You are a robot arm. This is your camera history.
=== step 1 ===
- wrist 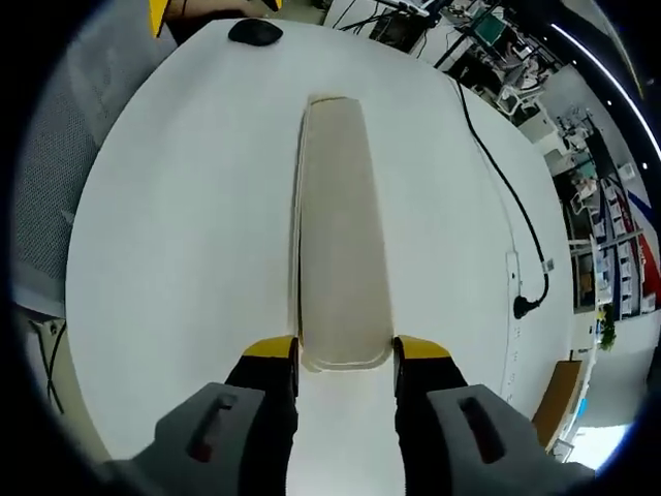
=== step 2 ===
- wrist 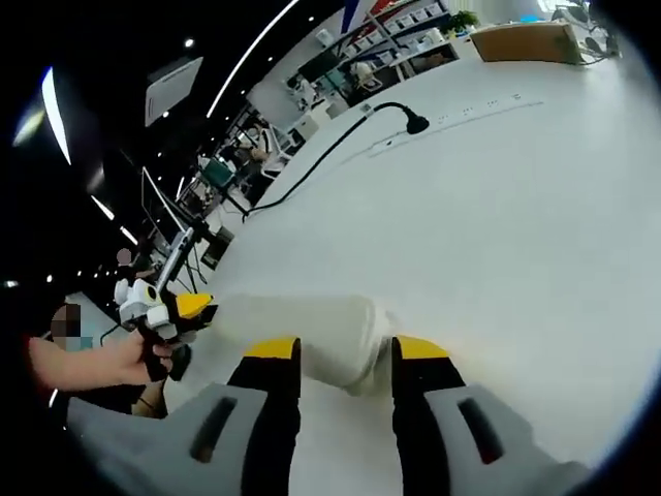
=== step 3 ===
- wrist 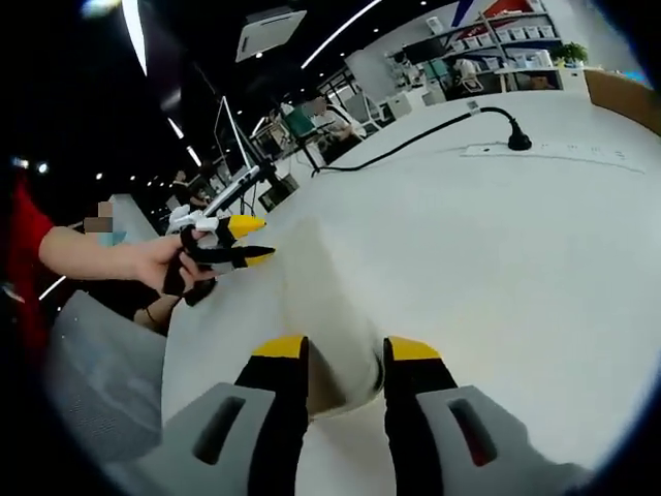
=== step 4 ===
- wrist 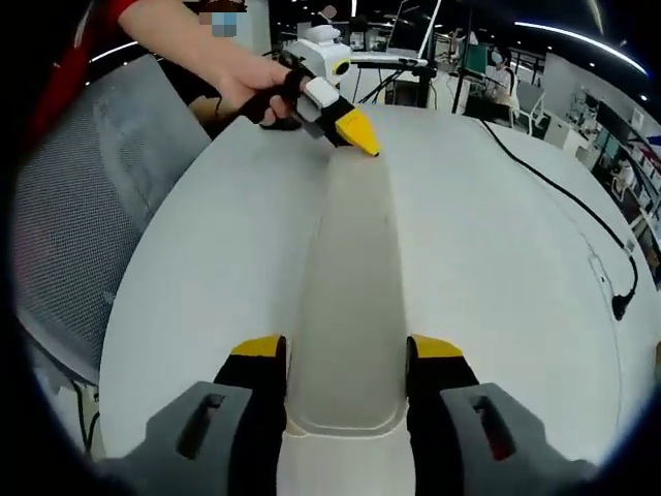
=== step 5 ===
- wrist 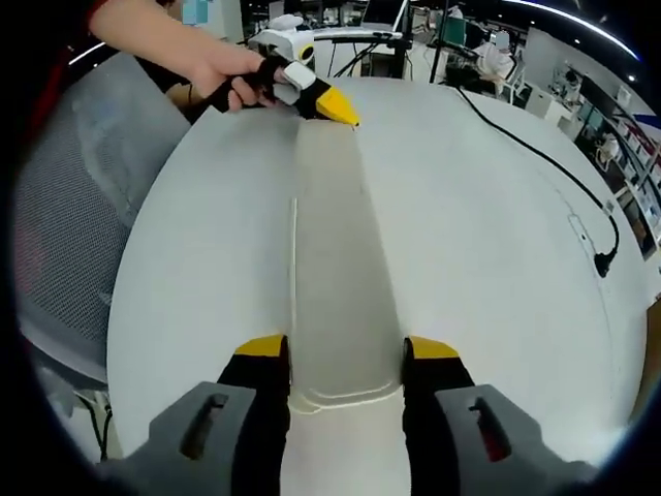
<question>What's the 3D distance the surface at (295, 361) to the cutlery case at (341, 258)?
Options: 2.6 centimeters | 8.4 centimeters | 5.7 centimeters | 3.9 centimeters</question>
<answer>5.7 centimeters</answer>
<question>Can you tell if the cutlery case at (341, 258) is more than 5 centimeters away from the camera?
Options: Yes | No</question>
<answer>Yes</answer>
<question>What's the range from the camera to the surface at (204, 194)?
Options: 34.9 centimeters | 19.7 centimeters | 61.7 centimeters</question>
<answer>19.7 centimeters</answer>
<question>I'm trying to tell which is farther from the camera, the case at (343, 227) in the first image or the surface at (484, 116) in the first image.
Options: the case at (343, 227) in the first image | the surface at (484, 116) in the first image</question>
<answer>the surface at (484, 116) in the first image</answer>
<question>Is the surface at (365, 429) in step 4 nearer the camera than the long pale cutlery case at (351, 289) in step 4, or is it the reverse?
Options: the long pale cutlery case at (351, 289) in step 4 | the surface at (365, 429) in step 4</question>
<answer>the surface at (365, 429) in step 4</answer>
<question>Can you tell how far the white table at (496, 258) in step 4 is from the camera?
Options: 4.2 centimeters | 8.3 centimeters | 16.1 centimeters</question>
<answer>16.1 centimeters</answer>
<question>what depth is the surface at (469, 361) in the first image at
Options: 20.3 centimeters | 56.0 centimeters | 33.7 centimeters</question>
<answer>20.3 centimeters</answer>
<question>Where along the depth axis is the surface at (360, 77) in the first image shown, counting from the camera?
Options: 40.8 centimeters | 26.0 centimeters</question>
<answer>26.0 centimeters</answer>
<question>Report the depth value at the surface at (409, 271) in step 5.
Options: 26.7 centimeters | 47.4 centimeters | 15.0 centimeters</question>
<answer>15.0 centimeters</answer>
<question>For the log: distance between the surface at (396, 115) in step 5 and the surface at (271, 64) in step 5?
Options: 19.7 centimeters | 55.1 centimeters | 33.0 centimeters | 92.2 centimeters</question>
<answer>19.7 centimeters</answer>
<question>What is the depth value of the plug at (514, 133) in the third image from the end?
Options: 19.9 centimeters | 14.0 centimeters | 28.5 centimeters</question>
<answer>19.9 centimeters</answer>
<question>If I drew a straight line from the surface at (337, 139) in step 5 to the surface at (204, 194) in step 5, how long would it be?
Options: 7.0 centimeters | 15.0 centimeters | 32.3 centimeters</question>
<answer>15.0 centimeters</answer>
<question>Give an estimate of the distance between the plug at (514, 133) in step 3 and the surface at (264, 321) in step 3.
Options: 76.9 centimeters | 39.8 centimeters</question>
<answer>39.8 centimeters</answer>
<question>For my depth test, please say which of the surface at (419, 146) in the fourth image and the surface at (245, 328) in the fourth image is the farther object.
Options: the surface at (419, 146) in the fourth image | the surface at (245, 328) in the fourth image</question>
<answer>the surface at (419, 146) in the fourth image</answer>
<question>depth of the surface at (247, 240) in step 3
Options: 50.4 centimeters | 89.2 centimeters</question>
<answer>50.4 centimeters</answer>
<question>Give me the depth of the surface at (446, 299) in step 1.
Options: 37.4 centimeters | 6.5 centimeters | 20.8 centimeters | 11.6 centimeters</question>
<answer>20.8 centimeters</answer>
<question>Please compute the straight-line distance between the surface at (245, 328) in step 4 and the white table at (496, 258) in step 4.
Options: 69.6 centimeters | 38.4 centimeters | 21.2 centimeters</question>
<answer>21.2 centimeters</answer>
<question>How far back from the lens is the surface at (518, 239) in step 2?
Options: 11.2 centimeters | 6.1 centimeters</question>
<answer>11.2 centimeters</answer>
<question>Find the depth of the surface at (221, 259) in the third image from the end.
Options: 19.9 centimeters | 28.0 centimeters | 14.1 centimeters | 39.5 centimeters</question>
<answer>28.0 centimeters</answer>
